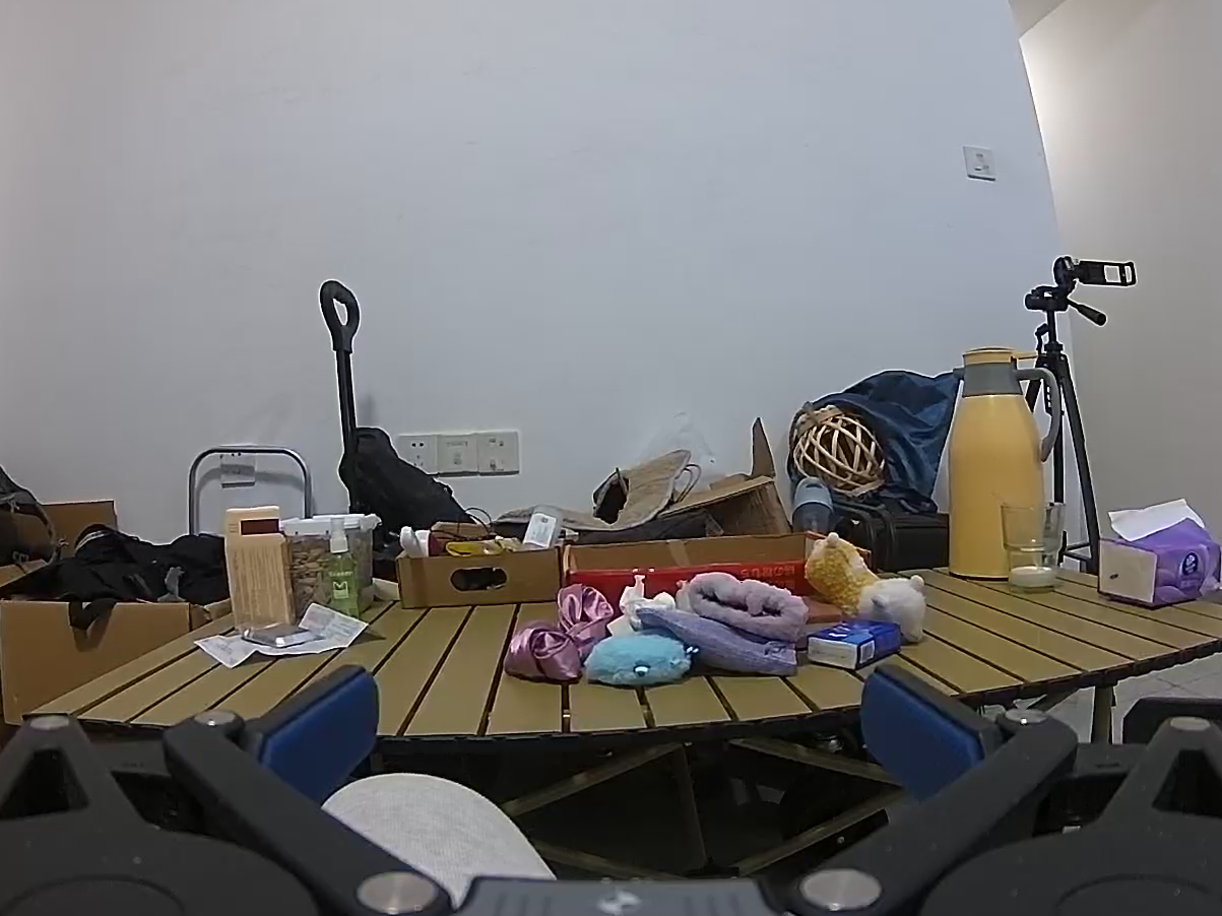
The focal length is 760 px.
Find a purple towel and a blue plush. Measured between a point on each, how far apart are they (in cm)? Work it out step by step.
Purple towel: pixel (724, 649), depth ≈ 61.0 cm
Blue plush: pixel (634, 658), depth ≈ 59.7 cm
Gap in the image plane ≈ 7.5 cm
Depth gap = 61.0 - 59.7 = 1.3 cm
Total distance = sqrt(gap in the image plane^2 + depth gap^2) = sqrt(7.5^2 + 1.3^2) = 7.6 cm
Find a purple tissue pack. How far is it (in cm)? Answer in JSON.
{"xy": [1170, 567], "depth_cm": 65.8}
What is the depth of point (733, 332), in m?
1.602
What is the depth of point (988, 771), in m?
0.079
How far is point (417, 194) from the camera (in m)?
1.536
